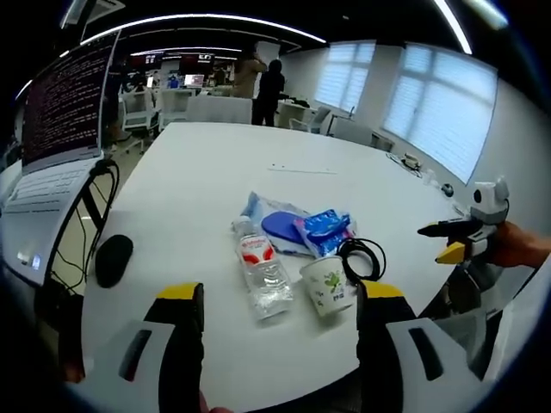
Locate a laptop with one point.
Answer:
(60, 129)

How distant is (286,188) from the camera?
1.695 feet

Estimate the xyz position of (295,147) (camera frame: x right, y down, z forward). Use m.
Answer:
(0.071, -0.277, 0.842)

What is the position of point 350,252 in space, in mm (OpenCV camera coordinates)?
(151, 102, 363)

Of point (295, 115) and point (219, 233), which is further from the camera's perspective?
point (295, 115)

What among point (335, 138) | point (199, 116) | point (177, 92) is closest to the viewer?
point (199, 116)

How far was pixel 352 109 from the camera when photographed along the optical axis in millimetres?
2978

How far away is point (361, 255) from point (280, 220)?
0.638 feet

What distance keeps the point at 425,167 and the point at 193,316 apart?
2.794m

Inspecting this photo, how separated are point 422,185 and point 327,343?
1.305m

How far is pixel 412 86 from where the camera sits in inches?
69.70

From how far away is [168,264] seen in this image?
24.5 centimetres

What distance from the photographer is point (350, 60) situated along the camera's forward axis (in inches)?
108.79

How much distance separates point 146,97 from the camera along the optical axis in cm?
164.4

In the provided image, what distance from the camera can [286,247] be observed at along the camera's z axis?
13.05 inches

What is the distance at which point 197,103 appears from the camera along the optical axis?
90.6 centimetres

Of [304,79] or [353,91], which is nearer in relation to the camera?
[353,91]

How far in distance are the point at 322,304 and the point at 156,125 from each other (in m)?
2.825
